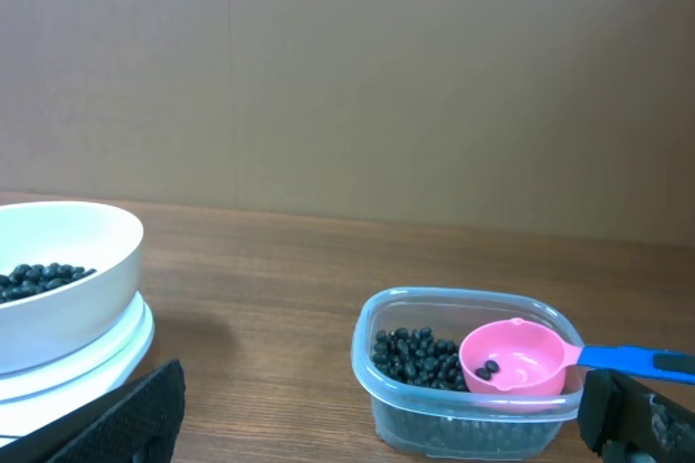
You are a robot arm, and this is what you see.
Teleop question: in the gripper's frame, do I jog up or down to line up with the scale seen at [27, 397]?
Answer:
down
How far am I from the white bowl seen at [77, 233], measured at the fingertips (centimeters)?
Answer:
38.9 cm
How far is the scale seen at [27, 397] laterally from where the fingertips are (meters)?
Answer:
left by 0.235 m
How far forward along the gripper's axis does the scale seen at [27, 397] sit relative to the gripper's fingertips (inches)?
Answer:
5.1 in
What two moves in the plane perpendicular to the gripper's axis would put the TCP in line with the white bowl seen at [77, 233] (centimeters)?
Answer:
left by 27.7 cm, down by 8.2 cm
